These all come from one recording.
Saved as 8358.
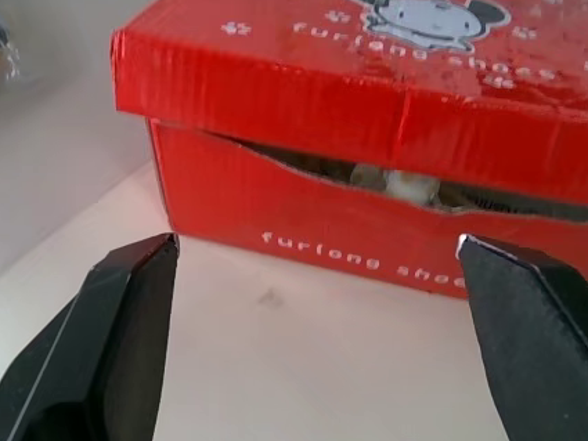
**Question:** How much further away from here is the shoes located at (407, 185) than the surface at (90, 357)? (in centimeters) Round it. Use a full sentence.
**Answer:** The shoes located at (407, 185) are farther from the camera than the surface at (90, 357) by 13 cm.

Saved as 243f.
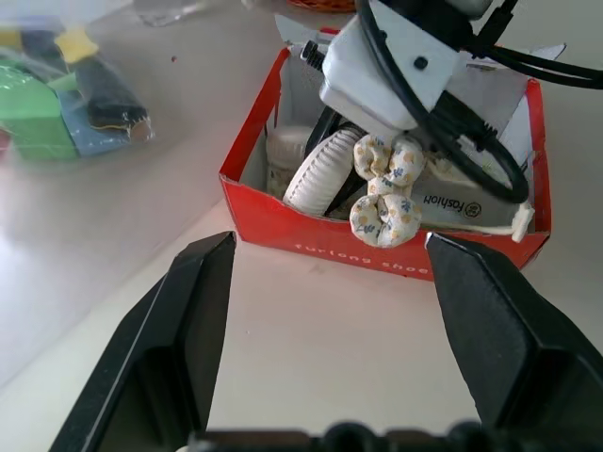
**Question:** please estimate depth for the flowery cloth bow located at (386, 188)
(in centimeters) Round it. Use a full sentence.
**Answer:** The flowery cloth bow located at (386, 188) sits 20 cm from the camera.

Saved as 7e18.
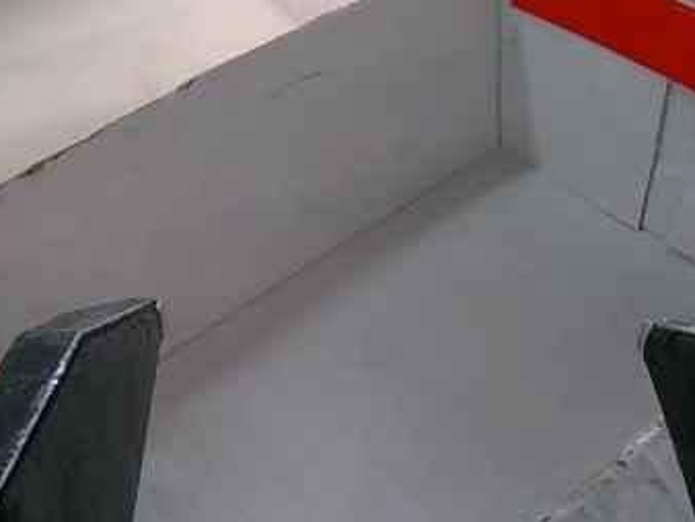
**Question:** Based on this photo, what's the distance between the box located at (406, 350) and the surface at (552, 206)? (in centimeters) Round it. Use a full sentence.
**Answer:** The direct distance between the box located at (406, 350) and the surface at (552, 206) works out to 8 cm.

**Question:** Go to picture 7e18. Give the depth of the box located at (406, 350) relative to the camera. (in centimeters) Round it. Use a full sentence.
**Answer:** The camera is separated from the box located at (406, 350) by 26 cm.

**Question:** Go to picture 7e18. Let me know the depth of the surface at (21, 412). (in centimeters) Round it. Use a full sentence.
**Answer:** The surface at (21, 412) sits 7 cm from the camera.

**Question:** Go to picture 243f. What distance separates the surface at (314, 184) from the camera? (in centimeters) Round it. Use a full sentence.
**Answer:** Along the camera's viewing axis, the surface at (314, 184) is 22 cm out.

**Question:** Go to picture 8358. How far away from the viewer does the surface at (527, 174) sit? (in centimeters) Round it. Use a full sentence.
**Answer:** From the look of it, the surface at (527, 174) is 17 cm from the camera.

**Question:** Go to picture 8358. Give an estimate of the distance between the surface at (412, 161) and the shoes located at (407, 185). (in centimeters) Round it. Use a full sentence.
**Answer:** From the surface at (412, 161) to the shoes located at (407, 185) it is 2 cm.

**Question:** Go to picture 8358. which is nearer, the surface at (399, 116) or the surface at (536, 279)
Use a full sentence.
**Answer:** Of the surface at (399, 116) and the surface at (536, 279), the one in front from the camera's view is the surface at (536, 279).

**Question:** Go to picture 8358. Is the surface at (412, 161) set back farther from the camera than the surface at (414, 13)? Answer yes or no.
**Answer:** no

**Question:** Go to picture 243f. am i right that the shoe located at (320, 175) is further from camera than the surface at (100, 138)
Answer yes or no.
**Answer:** no

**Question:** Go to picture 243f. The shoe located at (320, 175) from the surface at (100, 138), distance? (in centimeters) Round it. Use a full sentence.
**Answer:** The 3D distance between the shoe located at (320, 175) and the surface at (100, 138) comes to 23 cm.

